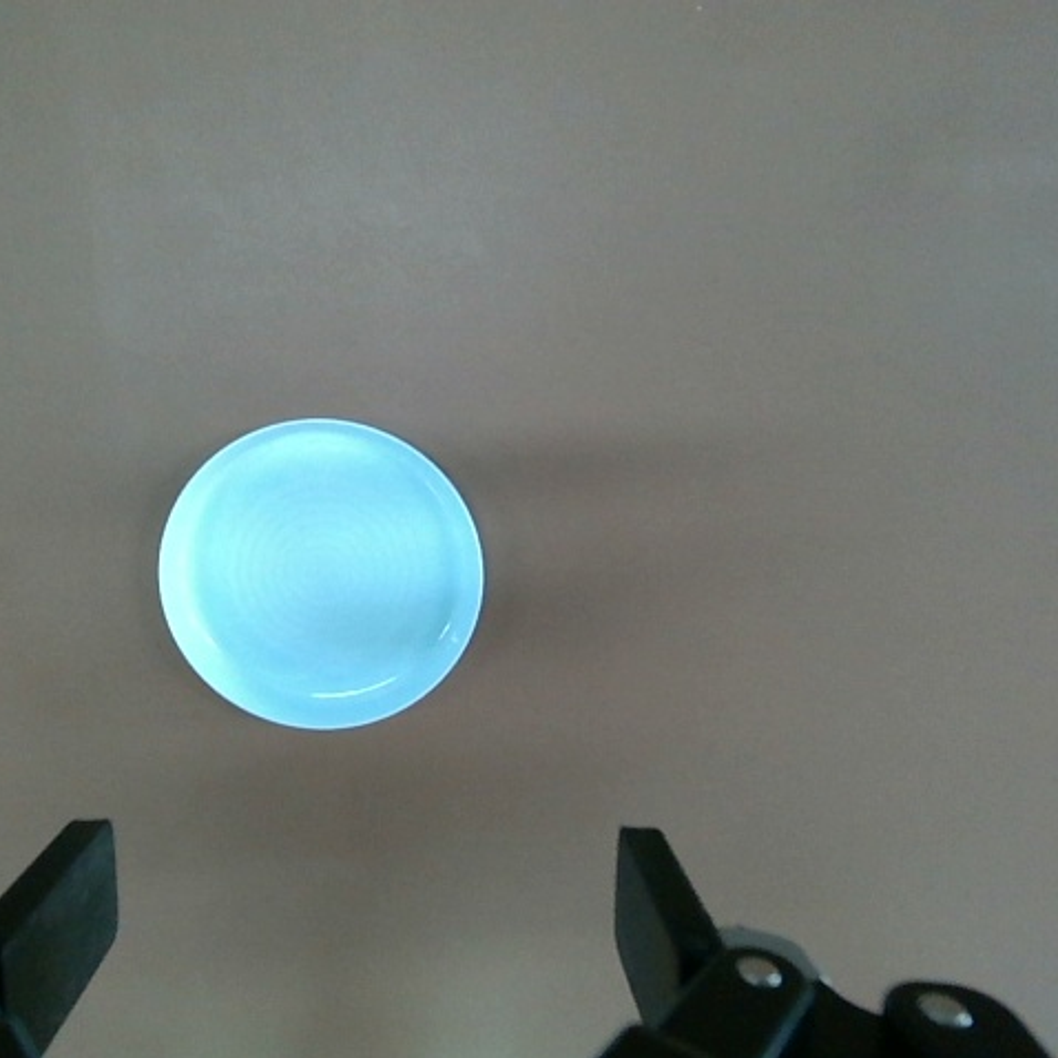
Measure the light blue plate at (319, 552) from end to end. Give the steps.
Real span ≈ 18.3 cm
Opposite edges: (160, 575), (481, 575)
Apparent span = 481 - 160 = 321 px
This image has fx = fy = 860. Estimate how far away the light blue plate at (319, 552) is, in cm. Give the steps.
Depth = focal length * real span / apparent span = 860 * 18.3 / 321 = 49.0 cm
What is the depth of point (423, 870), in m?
0.555
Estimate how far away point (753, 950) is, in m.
0.110
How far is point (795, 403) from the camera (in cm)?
49.6
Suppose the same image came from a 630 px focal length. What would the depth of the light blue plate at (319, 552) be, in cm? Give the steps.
Depth = focal length * real span / apparent span = 630 * 18.3 / 321 = 35.9 cm
